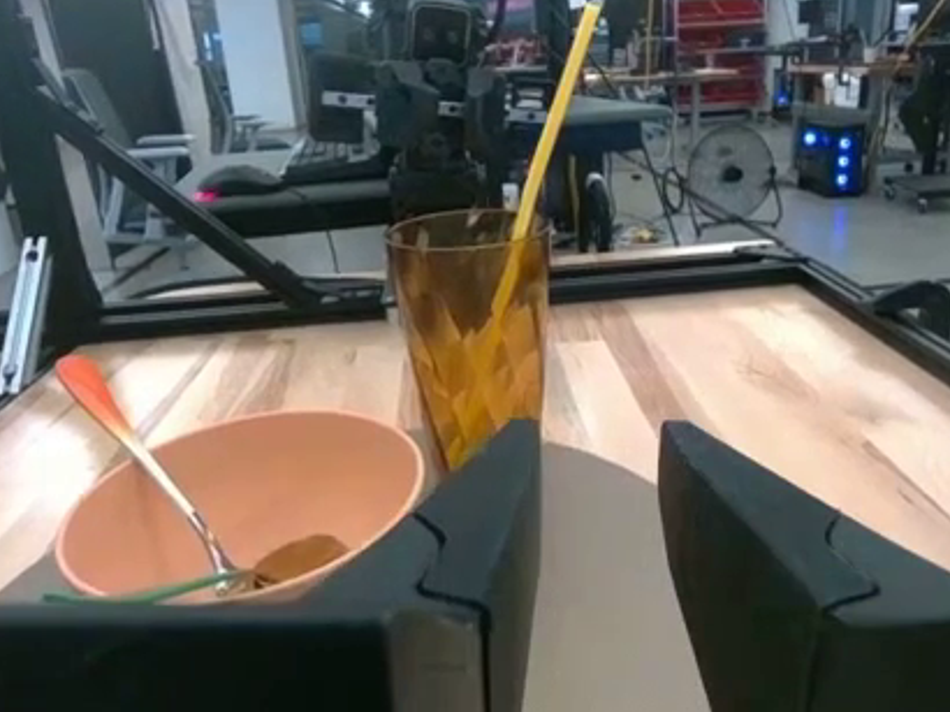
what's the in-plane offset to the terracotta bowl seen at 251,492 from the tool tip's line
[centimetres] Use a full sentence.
The planar move that aligns the end effector with the terracotta bowl seen at 251,492 is 15.2 centimeters to the left and 15.8 centimeters down.

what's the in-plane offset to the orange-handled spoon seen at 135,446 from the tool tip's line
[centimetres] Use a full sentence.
The planar move that aligns the end effector with the orange-handled spoon seen at 135,446 is 19.7 centimeters to the left and 12.3 centimeters down.

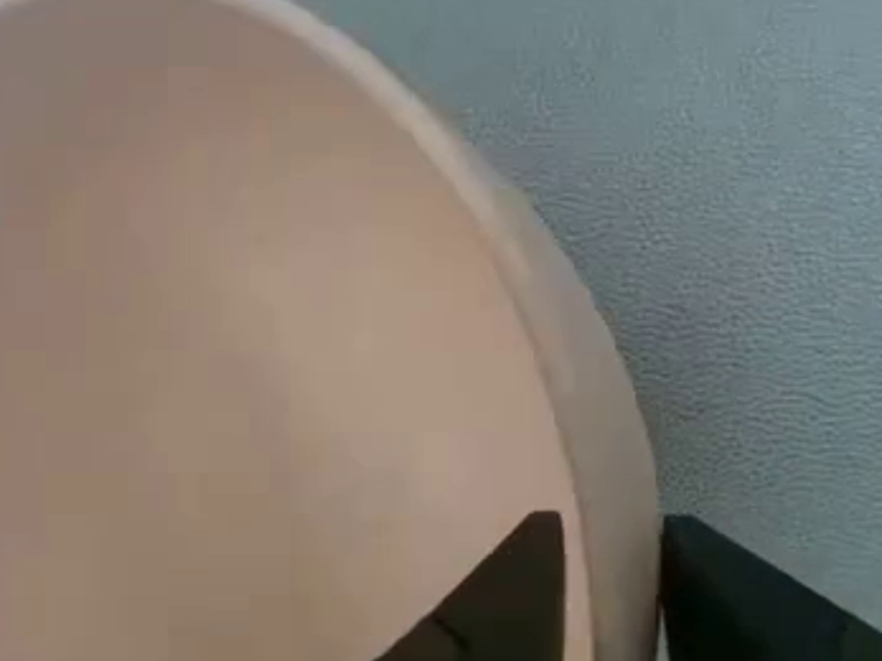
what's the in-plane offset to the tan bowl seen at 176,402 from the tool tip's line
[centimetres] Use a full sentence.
The planar move that aligns the end effector with the tan bowl seen at 176,402 is 8.0 centimeters to the left and 0.0 centimeters up.

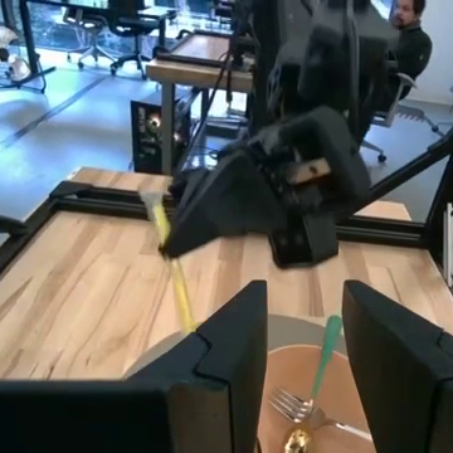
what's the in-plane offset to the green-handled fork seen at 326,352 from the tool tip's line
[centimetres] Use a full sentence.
The planar move that aligns the end effector with the green-handled fork seen at 326,352 is 5.2 centimeters to the right and 23.3 centimeters down.

